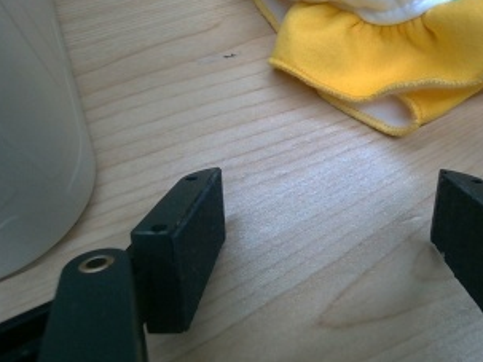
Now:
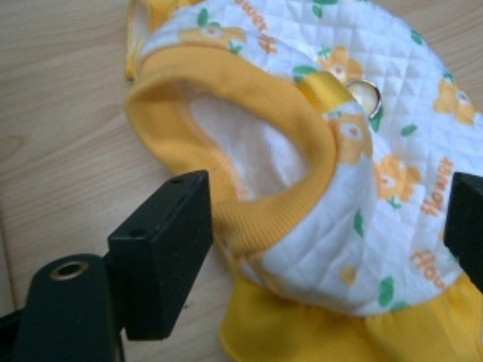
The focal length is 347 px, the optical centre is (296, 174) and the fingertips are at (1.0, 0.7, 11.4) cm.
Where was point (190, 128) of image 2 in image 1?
out of view
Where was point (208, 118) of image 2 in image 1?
out of view
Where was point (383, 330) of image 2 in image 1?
[448, 15]
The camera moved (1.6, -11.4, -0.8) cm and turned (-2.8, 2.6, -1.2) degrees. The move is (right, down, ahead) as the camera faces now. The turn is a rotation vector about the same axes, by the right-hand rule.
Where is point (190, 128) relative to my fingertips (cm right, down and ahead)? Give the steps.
Match in image 1: out of view, so can't triangulate
Depth ≈ 16.7 cm
Right of the camera = (x - centre x) · depth / focal length = (190 - 296) · 16.7 / 347 = -5.1 cm
Down from the camera = (y - centre y) · depth / focal length = (128 - 174) · 16.7 / 347 = -2.2 cm
Offset = (right, down, depth) - fingertips = (-5.1, -2.2, 16.7) - (1.0, 0.7, 11.4) = (-6.1, -2.9, 5.3) cm
Between the fingers? no
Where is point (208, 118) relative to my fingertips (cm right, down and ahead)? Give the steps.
Match in image 1: out of view, so can't triangulate
Depth ≈ 16.8 cm
Right of the camera = (x - centre x) · depth / focal length = (208 - 296) · 16.8 / 347 = -4.3 cm
Down from the camera = (y - centre y) · depth / focal length = (118 - 174) · 16.8 / 347 = -2.7 cm
Offset = (right, down, depth) - fingertips = (-4.3, -2.7, 16.8) - (1.0, 0.7, 11.4) = (-5.3, -3.4, 5.4) cm
Between the fingers? no
